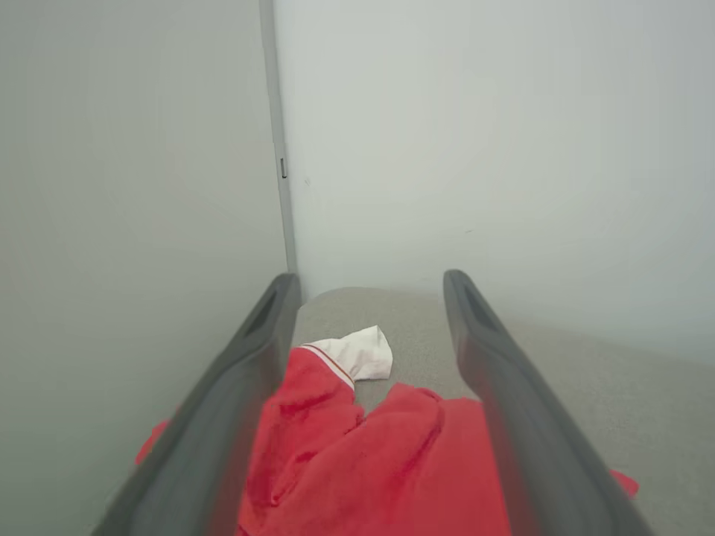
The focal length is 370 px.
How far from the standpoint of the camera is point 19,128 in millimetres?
342

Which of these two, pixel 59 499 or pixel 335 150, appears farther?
pixel 335 150

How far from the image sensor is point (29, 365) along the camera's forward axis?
38.9cm

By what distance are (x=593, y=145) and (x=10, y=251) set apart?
2.183ft

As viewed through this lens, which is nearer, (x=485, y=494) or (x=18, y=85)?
(x=485, y=494)

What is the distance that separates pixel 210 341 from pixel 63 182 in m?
0.313

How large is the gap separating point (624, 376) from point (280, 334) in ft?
1.351

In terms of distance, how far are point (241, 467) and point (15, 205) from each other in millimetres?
423

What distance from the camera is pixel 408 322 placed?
44.9cm

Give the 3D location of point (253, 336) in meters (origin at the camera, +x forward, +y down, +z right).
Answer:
(0.084, 0.015, -0.023)

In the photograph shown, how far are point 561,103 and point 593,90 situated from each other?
3.8 centimetres

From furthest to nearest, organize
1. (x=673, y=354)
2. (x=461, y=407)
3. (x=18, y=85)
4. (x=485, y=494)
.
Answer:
(x=673, y=354), (x=18, y=85), (x=461, y=407), (x=485, y=494)

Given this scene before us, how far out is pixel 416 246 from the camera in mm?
641

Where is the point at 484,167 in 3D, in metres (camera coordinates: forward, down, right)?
(0.530, -0.152, 0.190)

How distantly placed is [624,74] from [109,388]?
748mm

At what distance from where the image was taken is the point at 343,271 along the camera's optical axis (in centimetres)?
74.2

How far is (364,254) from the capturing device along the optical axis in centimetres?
69.9

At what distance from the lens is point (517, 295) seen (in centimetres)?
59.3

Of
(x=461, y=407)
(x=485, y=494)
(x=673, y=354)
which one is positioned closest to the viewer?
(x=485, y=494)

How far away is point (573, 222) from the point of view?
506 millimetres

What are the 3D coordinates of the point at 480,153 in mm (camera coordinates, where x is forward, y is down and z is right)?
(525, -170, 182)

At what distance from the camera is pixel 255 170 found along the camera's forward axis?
613 mm

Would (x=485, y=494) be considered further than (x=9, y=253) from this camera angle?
No
